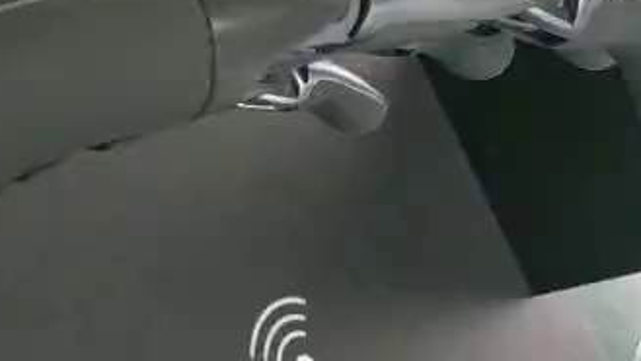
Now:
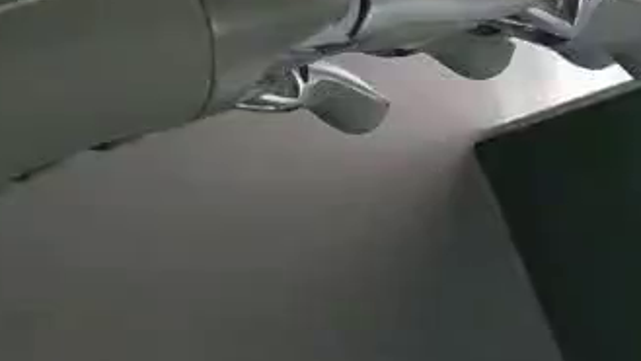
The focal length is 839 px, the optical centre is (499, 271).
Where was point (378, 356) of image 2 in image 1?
[325, 271]
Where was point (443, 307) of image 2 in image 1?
[386, 212]
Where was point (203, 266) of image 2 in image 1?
[111, 168]
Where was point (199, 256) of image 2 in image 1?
[106, 157]
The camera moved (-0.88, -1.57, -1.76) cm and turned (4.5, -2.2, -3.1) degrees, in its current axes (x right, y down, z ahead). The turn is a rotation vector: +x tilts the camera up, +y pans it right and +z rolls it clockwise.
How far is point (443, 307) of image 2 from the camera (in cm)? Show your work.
In image 1: (386, 212)
Lens distortion: small
With the camera's turn undone = (386, 212) rotated by (-4.5, 2.2, 3.1) degrees = (420, 273)
Disparity in y = 273 − 307 = -34 px
Pixels from centre = 273 − 271 = 2 px
Depth = (focal length × move down − pixels from centre × move ahead) / disparity = (839 × (-1.57) − 2 × (-1.76)) / (-34) = (-1317.23 − (-3.52)) / (-34) = -1313.71 / (-34) = 38.6 cm
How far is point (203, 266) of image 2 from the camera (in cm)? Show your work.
In image 1: (111, 168)
Lens distortion: small
With the camera's turn undone = (111, 168) rotated by (-4.5, 2.2, 3.1) degrees = (156, 216)
Disparity in y = 216 − 266 = -50 px
Pixels from centre = 216 − 271 = -55 px
Depth = (focal length × move down − pixels from centre × move ahead) / disparity = (839 × (-1.57) − (-55) × (-1.76)) / (-50) = (-1317.23 − 96.8) / (-50) = -1414.03 / (-50) = 28.3 cm
